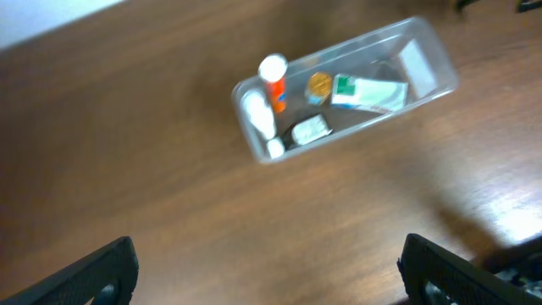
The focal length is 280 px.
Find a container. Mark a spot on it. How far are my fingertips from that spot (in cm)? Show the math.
Where the fingertips would meet: pixel (269, 250), depth ≈ 9.5 cm
Container: pixel (398, 54), depth ≈ 49.9 cm
Forward = object depth − fingertip depth = 49.9 − 9.5 = 40.4 cm
Right of the fingertips ≈ 23.2 cm
Down from the fingertips ≈ -21.3 cm
Straight-line distance = √(forward² + right² + down²) = √(40.4² + 23.2² + (-21.3)²) = 51.2 cm
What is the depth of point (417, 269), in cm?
8.6
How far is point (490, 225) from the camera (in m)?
0.458
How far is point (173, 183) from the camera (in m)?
0.496
